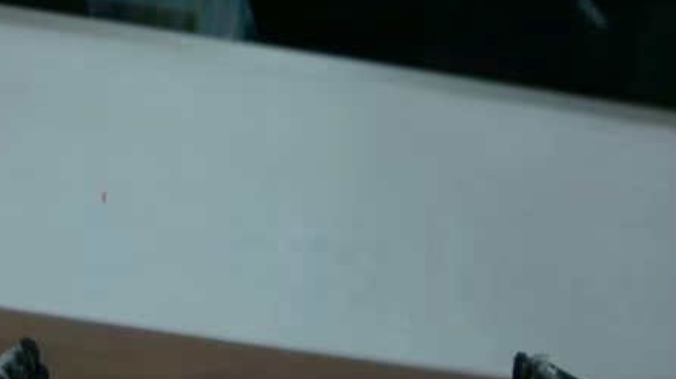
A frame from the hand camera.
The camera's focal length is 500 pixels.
**Question:** is the camera less than 0.3 m away from the point at 35,128
**Answer:** No

**Question:** Say the depth of the point at 515,300.
**Answer:** Approximately 0.674 m

**Question:** For the log: distance between the point at 35,128 and the point at 174,35?
**Answer:** Approximately 0.203 m

**Question:** Give the 3D distance separating the point at 635,50 and the point at 492,352.
**Answer:** Approximately 0.418 m

**Question:** does the camera sit more than 1 m from the point at 492,352
**Answer:** No

**Question:** Depth reading at the point at 635,50?
**Answer:** Approximately 0.649 m

**Question:** Give me the depth of the point at 66,212.
**Answer:** Approximately 0.582 m

